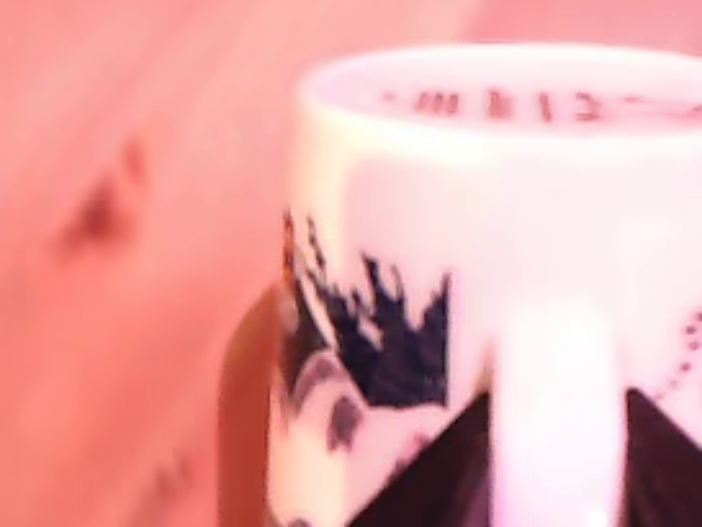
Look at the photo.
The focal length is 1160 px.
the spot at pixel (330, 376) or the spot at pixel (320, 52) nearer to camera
The spot at pixel (330, 376)

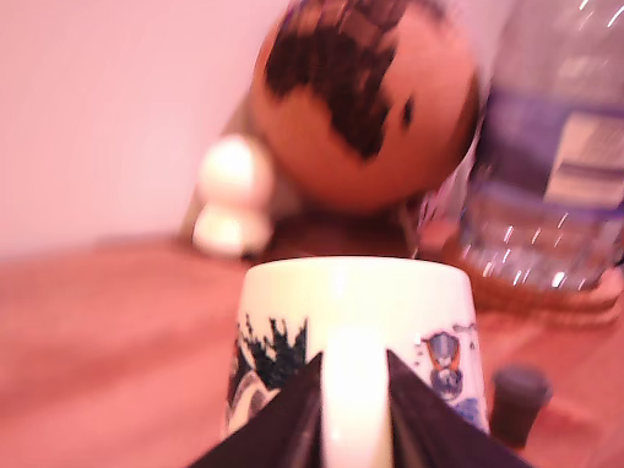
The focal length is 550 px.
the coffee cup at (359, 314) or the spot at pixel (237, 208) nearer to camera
The coffee cup at (359, 314)

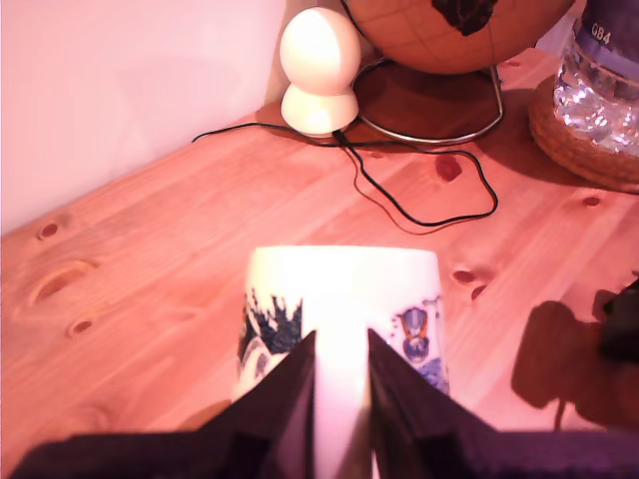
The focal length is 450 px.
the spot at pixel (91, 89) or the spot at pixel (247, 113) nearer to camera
The spot at pixel (91, 89)

